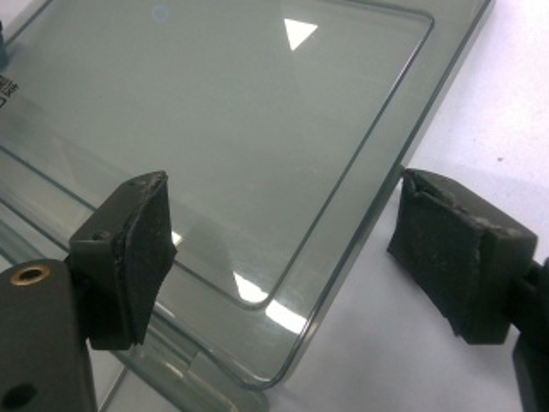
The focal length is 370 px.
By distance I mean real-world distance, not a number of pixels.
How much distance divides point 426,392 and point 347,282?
3.4 cm

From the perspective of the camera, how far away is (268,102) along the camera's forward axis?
13.5 centimetres

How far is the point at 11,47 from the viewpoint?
187mm

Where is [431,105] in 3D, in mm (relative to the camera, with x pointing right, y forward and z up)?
(48, 117, 31)

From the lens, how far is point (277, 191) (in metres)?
0.124

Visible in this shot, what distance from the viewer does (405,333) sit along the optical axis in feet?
0.333

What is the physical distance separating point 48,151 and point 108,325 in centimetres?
11.3

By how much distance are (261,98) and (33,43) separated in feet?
0.444

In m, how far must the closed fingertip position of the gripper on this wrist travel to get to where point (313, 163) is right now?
0.024

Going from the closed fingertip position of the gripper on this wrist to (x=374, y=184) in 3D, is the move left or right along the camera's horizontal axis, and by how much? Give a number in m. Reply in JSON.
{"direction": "right", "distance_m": 0.027}

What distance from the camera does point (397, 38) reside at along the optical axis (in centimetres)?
12.7

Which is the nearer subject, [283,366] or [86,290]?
[86,290]

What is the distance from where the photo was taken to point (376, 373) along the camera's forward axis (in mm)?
101

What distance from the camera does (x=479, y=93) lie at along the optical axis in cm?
11.4

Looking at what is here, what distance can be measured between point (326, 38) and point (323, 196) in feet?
0.196

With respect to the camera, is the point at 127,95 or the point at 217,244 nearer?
the point at 217,244

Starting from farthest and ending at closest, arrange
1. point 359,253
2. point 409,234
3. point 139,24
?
point 139,24 → point 359,253 → point 409,234

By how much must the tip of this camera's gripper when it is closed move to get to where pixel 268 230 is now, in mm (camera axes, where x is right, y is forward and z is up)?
(-5, 7, -1)

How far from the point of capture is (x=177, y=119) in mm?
144

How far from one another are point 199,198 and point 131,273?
6.0cm

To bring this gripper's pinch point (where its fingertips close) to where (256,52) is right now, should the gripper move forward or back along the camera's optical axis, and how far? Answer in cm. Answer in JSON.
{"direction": "forward", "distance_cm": 3.0}

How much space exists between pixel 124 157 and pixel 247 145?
0.048 meters

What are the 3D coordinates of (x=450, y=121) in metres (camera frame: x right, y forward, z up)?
(0.053, 0.114, 0.026)

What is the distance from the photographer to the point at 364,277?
0.357ft

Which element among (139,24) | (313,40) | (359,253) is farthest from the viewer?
(139,24)

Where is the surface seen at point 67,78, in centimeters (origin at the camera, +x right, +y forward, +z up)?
(-9.6, 16.8, 5.9)

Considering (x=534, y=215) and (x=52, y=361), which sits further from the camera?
(x=534, y=215)
